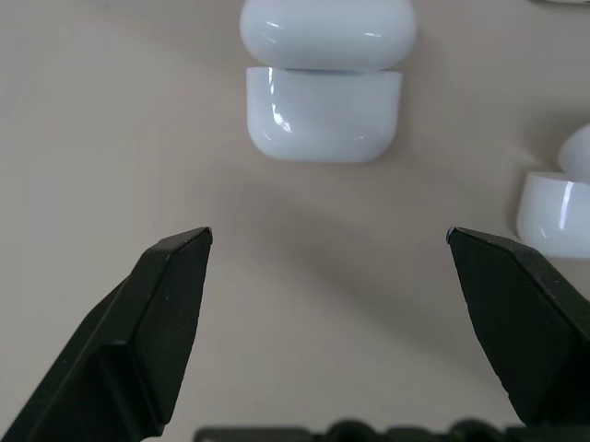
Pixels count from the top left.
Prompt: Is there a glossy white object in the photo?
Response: Yes, there is.

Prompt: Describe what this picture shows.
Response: Glossy white objects that look like small earbud cases sit on a plain surface, with the two dark fingers of a gripper reaching in from the lower corners.

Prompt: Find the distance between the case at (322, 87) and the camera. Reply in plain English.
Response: The picture puts the case at (322, 87) at a depth of 0.107 metres.

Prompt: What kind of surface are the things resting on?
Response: They are on a plain, smooth, greyish-beige surface.

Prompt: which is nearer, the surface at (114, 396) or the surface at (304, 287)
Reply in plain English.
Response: Between the surface at (114, 396) and the surface at (304, 287), the one more in the foreground is the surface at (114, 396).

